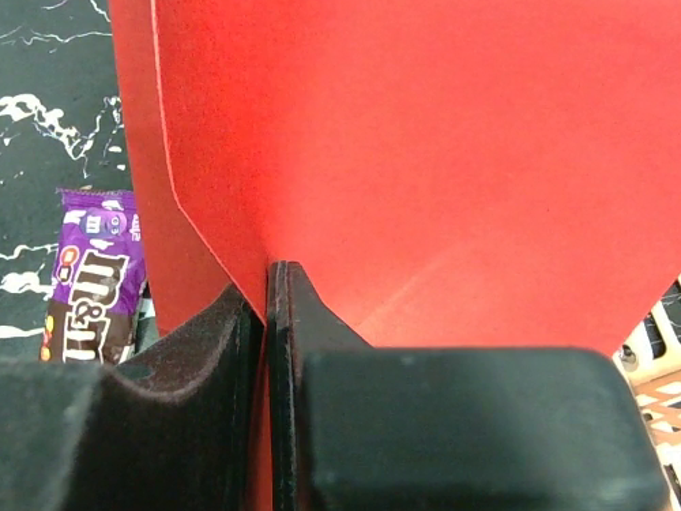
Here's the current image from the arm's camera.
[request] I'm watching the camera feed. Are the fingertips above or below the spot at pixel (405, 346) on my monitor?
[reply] above
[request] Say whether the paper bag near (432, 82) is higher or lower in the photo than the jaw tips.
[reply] higher
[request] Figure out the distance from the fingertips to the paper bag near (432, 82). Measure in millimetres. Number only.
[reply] 104
